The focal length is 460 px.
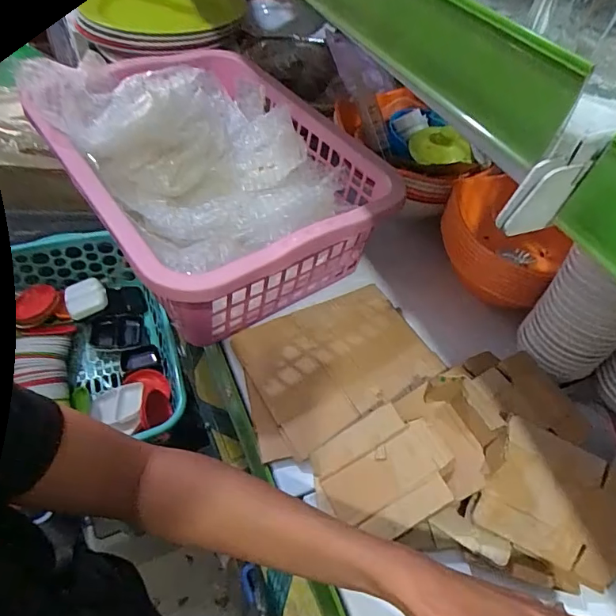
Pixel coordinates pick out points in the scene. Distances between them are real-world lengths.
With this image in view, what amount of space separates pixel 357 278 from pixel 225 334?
196mm

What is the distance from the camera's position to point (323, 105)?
27.23 inches

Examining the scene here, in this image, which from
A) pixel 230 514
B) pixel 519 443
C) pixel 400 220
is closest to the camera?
pixel 230 514

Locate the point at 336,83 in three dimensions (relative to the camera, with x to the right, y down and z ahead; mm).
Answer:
(45, -359, 741)

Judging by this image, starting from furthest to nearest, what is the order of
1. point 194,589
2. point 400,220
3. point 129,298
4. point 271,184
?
point 194,589
point 129,298
point 400,220
point 271,184

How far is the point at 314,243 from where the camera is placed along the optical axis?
1.516 ft

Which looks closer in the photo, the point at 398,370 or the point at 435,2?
the point at 435,2

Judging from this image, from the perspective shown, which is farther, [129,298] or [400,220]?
[129,298]

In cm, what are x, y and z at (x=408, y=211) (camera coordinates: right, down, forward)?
(13.6, -13.2, 62.9)

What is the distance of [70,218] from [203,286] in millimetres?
657

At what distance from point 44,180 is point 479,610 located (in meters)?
0.949

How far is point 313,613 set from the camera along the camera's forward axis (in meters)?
0.490

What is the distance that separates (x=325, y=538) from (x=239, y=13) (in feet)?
2.942

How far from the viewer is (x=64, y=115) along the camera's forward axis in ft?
1.768

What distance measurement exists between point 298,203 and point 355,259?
114 mm

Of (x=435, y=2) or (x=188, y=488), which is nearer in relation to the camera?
(x=435, y=2)

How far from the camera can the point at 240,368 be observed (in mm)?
509

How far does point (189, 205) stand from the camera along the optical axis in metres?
0.566

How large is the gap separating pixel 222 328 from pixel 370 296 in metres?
0.191

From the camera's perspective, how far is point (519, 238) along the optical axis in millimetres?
615

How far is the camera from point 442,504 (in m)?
0.391

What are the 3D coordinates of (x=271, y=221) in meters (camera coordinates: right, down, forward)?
(-0.041, -0.098, 0.522)

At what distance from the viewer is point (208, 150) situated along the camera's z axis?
0.596m
